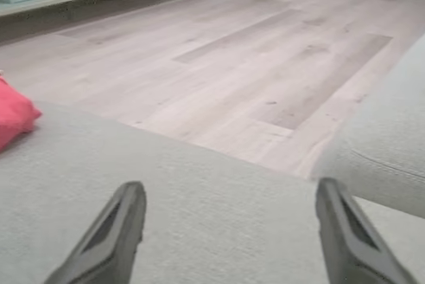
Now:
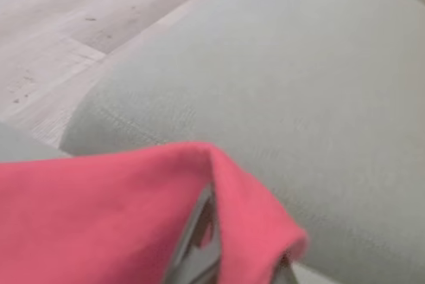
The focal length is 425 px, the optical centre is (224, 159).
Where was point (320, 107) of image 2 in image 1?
out of view
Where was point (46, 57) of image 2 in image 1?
[242, 139]
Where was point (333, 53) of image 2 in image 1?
out of view
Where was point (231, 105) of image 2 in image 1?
out of view
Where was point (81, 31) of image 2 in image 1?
[267, 114]
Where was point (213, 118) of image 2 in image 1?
out of view
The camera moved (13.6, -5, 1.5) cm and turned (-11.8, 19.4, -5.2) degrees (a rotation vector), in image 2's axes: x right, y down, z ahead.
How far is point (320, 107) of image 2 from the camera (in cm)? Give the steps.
Match in image 1: out of view, so can't triangulate
Depth by eye ≈ 59.8 cm
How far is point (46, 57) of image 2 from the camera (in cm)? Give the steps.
Match in image 1: (242, 139)
Lens distortion: small
With the camera's turn undone = (242, 139) rotated by (11.8, -19.4, 5.2) degrees = (98, 40)
Shift in x = 98 − 46 = 52 px
Pixels from centre = 98 − 224 = -126 px
Depth = (focal length × move right − pixels from centre × move ahead) ÷ shift = (425 × 13.6 − (-126) × 1.5) ÷ 52 = (5780 − (-189)) ÷ 52 = 5969 ÷ 52 = 114.8 cm
